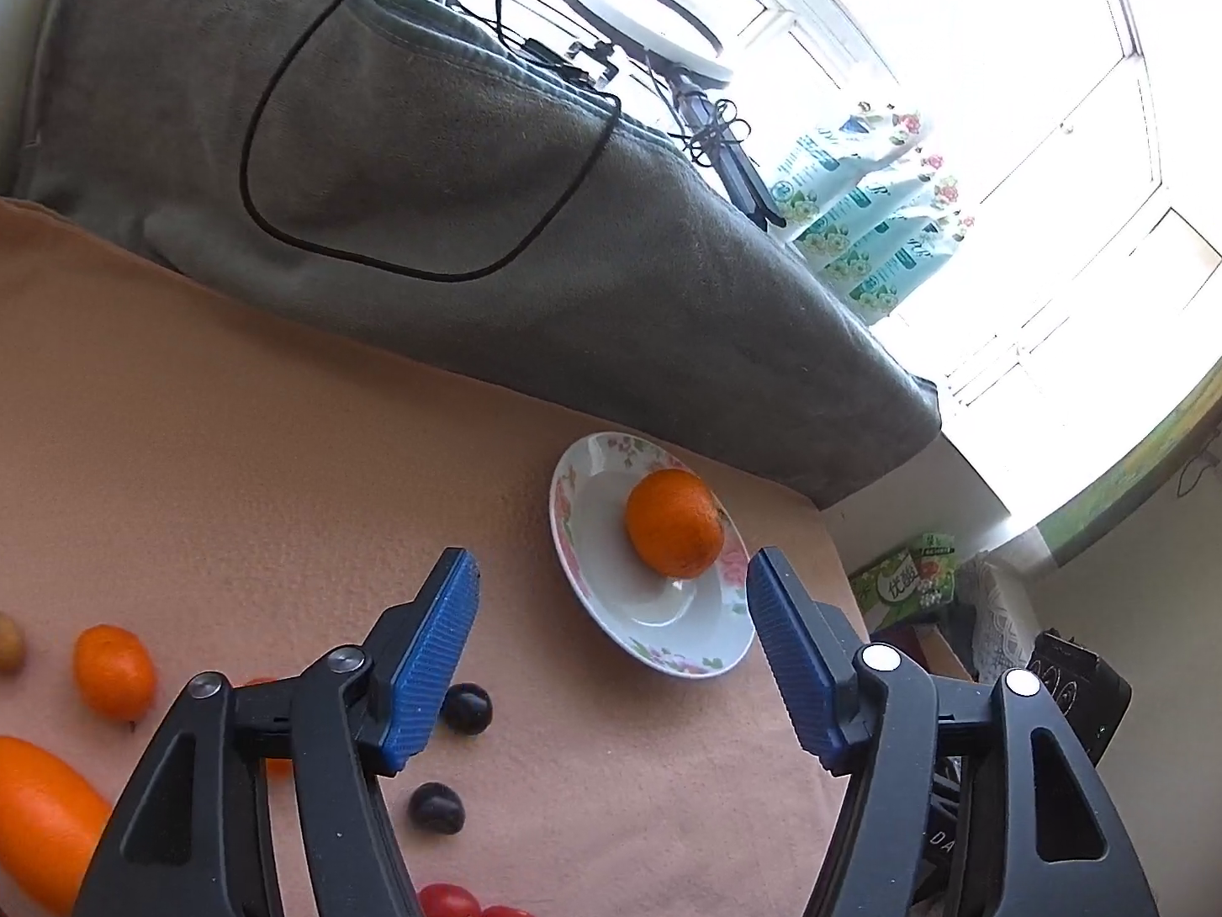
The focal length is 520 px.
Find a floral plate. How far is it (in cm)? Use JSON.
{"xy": [686, 628], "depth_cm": 32.3}
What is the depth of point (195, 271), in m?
0.213
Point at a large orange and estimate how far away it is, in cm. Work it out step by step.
Pixel: (672, 517)
Endpoints: (656, 471), (691, 577)
Size in pixels = √((691 − 656)² + (577 − 471)²) = 112 px
True size ≈ 7.3 cm
Distance = focal length × true size ÷ size in pixels = 520 × 7.3 ÷ 112 = 33.9 cm
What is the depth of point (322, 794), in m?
0.044
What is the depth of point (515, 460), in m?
0.327
